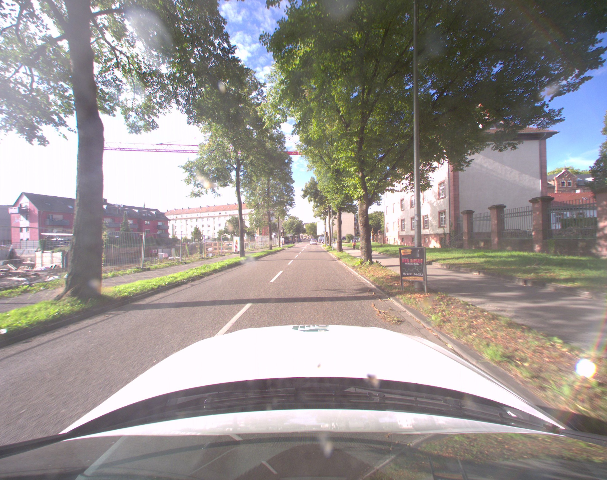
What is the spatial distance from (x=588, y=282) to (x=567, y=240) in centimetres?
1117

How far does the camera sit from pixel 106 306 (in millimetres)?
5541

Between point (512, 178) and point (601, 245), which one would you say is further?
point (512, 178)

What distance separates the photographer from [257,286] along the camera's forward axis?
7662mm

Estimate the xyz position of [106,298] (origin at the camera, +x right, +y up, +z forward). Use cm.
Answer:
(-517, -151, 584)

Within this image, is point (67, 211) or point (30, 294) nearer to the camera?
point (30, 294)

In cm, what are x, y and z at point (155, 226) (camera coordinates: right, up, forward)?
(-5320, 420, 7958)

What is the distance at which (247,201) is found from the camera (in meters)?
31.4

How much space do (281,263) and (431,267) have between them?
28.1ft

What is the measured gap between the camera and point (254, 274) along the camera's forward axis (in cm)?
1037

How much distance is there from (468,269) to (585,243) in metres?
9.62

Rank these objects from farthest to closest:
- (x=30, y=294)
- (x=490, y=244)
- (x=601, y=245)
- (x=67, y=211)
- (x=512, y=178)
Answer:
(x=67, y=211) → (x=512, y=178) → (x=490, y=244) → (x=601, y=245) → (x=30, y=294)

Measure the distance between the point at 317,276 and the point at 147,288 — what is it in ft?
19.4

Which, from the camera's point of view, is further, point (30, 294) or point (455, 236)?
point (455, 236)

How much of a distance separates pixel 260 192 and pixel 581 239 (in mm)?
27076

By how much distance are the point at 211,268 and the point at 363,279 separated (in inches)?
314

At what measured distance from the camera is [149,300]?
6109 millimetres

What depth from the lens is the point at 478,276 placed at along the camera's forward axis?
781 centimetres

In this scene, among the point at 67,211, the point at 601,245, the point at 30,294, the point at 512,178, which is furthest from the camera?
the point at 67,211

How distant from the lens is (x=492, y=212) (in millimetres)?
18801

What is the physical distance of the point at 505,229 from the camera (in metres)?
20.3

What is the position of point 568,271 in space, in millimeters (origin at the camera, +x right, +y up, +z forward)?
(8276, -1019, 7215)

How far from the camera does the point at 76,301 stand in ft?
17.2
